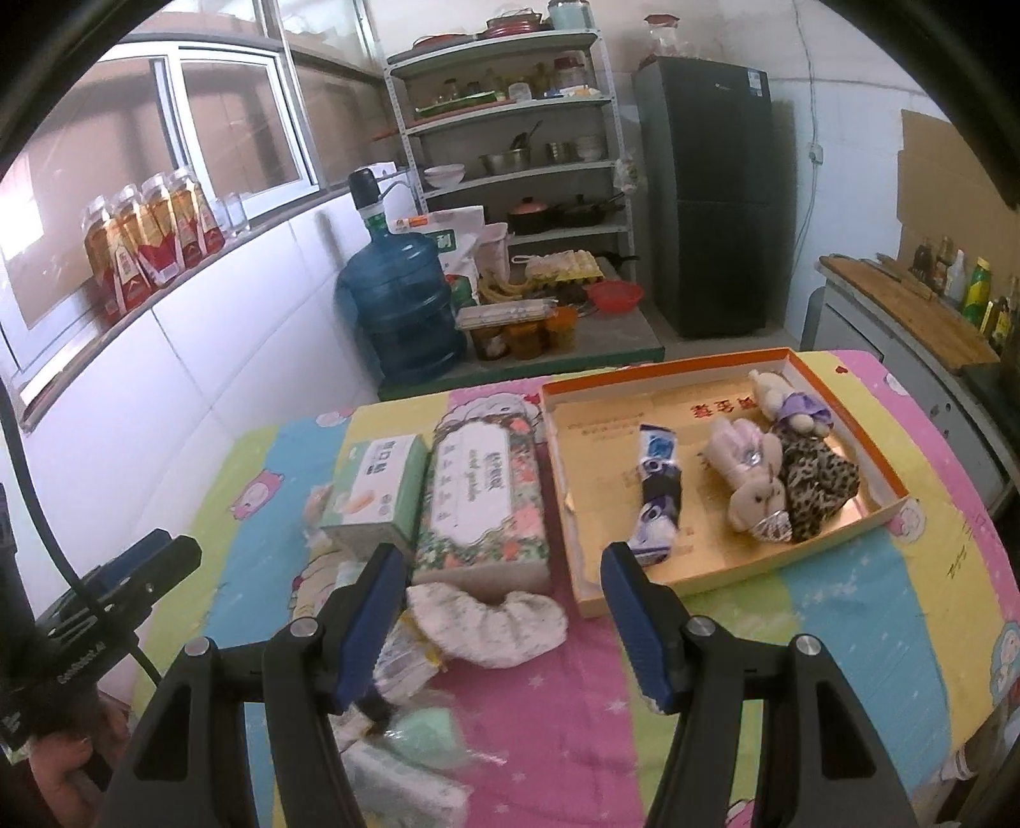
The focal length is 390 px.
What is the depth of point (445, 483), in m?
0.279
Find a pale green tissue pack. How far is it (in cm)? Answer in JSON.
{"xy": [373, 504], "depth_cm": 26.5}
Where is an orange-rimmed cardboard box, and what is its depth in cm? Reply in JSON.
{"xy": [593, 415], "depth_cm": 37.9}
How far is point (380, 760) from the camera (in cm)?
15.8
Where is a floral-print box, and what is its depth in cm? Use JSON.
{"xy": [483, 541], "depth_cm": 23.5}
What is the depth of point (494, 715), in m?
0.204
